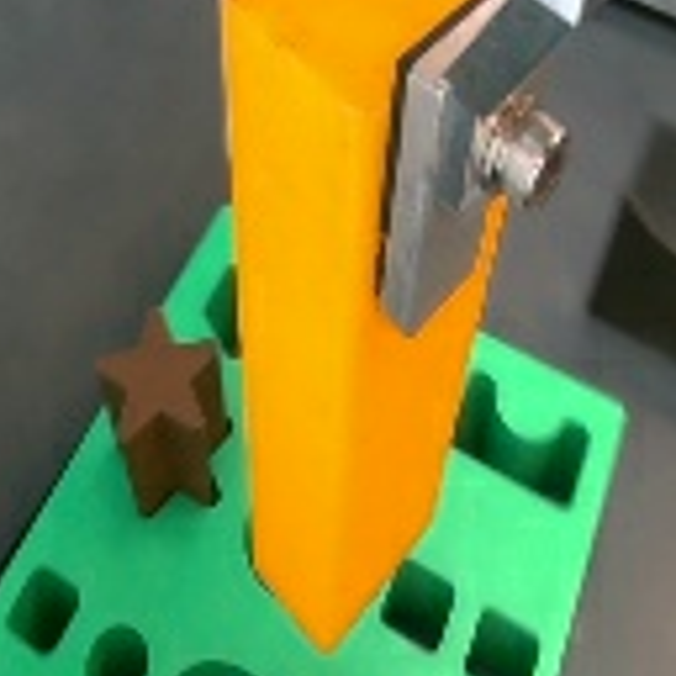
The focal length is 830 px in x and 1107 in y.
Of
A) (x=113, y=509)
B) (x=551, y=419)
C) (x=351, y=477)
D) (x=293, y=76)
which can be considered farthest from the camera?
(x=551, y=419)

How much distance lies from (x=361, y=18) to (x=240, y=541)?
0.887ft

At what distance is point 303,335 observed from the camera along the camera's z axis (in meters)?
0.159

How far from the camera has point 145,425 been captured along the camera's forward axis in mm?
341

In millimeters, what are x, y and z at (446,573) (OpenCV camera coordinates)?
(48, 79, 370)

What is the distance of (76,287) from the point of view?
0.448 metres

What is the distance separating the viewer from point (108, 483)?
385 mm

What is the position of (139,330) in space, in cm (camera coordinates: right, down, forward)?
(-11.4, -0.3, 47.1)

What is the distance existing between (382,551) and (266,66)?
0.122 m

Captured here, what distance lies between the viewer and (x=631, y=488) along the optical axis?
0.451m

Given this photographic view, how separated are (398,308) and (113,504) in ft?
0.897

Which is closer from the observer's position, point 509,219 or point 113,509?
point 113,509

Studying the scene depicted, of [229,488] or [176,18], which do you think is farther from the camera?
[176,18]

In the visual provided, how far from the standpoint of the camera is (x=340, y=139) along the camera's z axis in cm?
12.4

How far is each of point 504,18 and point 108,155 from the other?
38.5 centimetres

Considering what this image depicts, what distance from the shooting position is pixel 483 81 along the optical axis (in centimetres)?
11.4

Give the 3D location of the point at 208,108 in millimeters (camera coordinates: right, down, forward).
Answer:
(-81, -107, 514)

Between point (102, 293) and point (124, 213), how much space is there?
0.038m

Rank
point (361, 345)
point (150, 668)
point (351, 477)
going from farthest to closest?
point (150, 668)
point (351, 477)
point (361, 345)

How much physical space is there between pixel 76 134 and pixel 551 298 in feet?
0.945

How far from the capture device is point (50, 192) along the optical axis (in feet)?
1.447

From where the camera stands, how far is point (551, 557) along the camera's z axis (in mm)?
374

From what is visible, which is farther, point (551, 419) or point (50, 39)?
point (50, 39)
